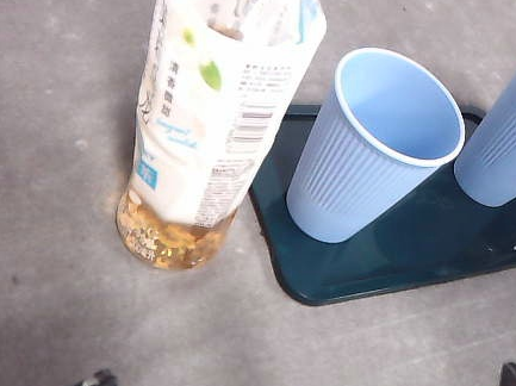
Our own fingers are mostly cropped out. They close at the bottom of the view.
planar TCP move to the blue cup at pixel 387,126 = Right: 0.052 m and up: 0.022 m
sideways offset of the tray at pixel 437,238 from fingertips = Right: 0.102 m
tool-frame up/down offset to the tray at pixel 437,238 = Down: 0.072 m
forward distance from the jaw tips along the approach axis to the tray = 0.307 m
